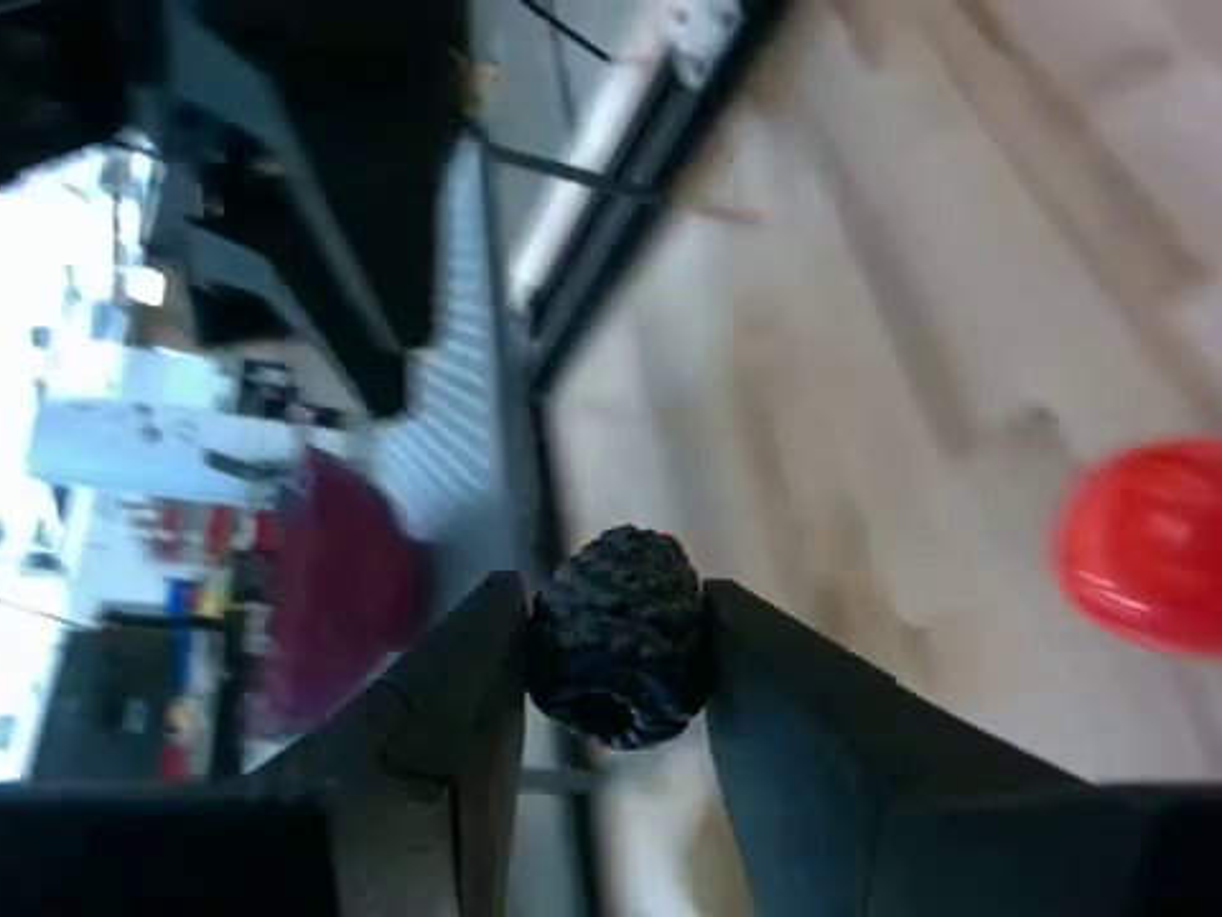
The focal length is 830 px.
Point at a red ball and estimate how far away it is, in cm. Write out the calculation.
Pixel: (1195, 556)
Edges: (1193, 441), (1193, 650)
Span in the image = 650 - 441 = 209 px
Actual span: about 5.0 cm
Depth = focal length * actual span / span in the image = 830 * 5.0 / 209 = 19.9 cm
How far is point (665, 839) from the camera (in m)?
0.437
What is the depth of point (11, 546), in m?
3.806
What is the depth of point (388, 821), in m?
0.044
